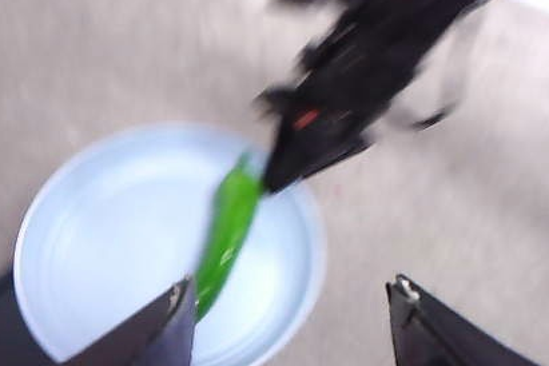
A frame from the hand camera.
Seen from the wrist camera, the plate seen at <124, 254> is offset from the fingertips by 0.14 m to the left.
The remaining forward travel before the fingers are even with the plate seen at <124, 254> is 0.32 m.
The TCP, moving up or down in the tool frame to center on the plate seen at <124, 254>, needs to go 0.16 m down.
